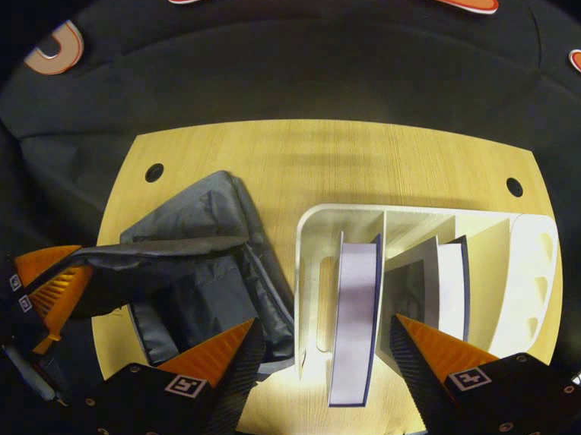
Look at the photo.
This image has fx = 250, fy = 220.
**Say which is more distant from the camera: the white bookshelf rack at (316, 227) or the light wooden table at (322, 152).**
light wooden table

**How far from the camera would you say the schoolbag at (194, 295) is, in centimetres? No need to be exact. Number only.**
38

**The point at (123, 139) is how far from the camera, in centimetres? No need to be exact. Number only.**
59

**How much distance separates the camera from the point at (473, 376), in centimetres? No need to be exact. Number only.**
5

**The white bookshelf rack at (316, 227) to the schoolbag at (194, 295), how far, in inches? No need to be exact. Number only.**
10

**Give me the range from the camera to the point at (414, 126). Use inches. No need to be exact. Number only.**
20

